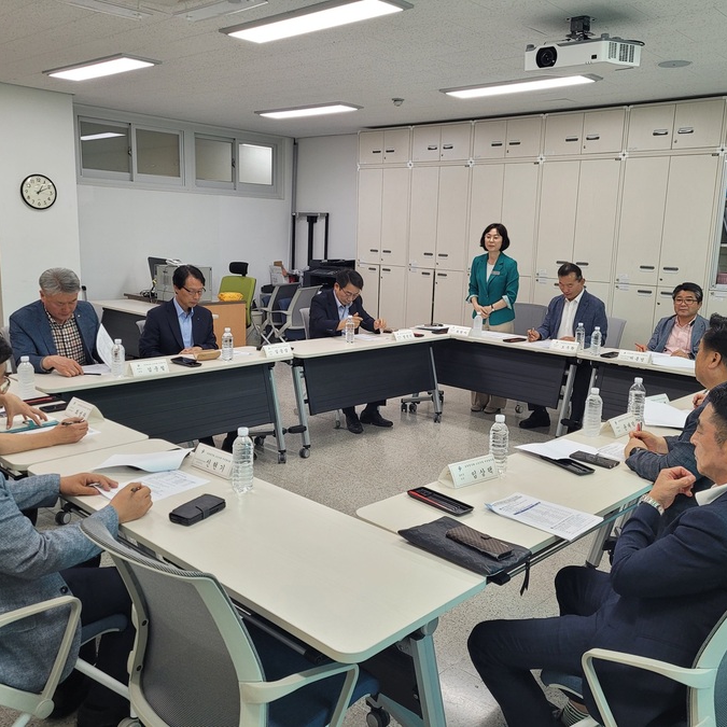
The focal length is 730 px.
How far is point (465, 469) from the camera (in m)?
2.497
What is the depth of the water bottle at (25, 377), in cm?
328.5
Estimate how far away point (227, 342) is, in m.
4.349
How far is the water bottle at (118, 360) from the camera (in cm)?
406.9
